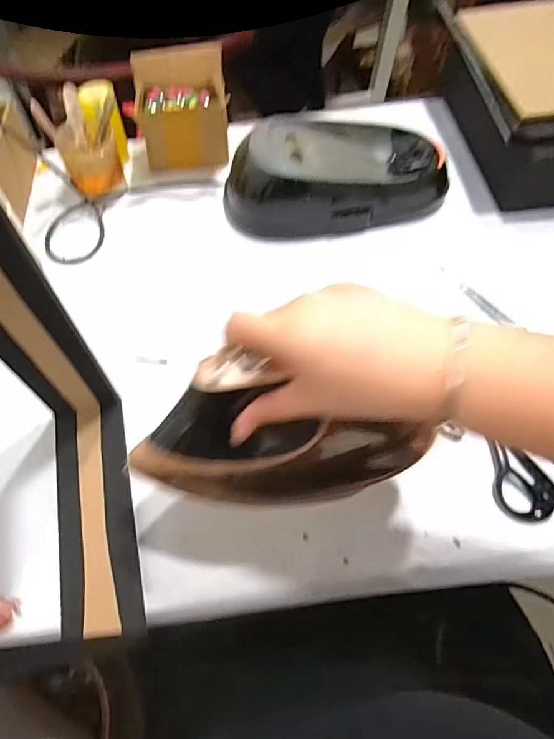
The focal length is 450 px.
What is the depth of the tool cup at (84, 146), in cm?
65.4
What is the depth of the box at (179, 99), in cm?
66.9
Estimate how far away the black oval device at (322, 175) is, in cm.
61.9
